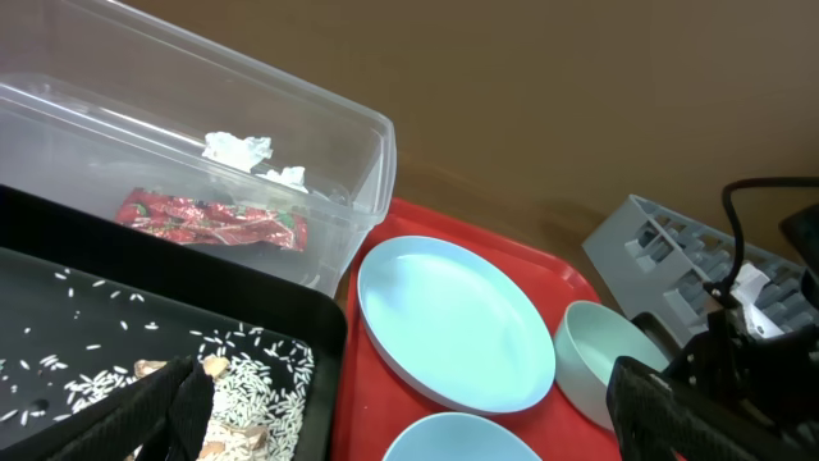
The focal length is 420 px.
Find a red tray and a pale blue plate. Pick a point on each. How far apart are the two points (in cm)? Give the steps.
Red tray: pixel (381, 405), depth ≈ 27.6 cm
Pale blue plate: pixel (456, 328), depth ≈ 36.4 cm
Gap in the image plane ≈ 6.7 cm
Depth gap = 36.4 − 27.6 = 8.8 cm
Total distance = √(gap in the image plane² + depth gap²) = √(6.7² + 8.8²) = 11.1 cm
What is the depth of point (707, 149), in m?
0.631
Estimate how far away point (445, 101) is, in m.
0.571
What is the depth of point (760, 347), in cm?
29.2
